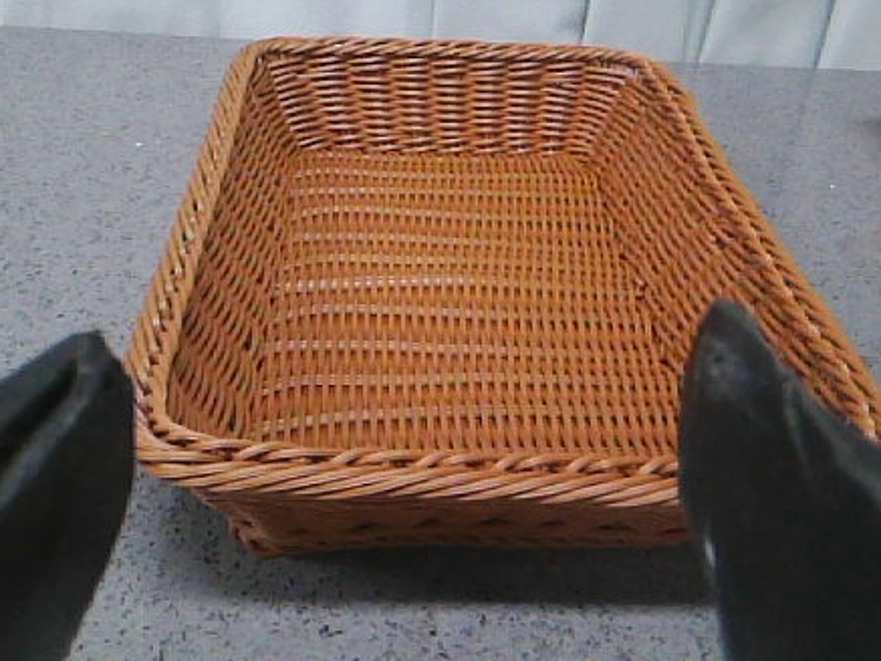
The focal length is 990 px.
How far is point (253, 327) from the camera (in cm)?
40.4
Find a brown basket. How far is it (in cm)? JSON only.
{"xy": [442, 267], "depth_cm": 47.1}
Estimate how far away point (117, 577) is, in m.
0.318
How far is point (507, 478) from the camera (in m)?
0.278
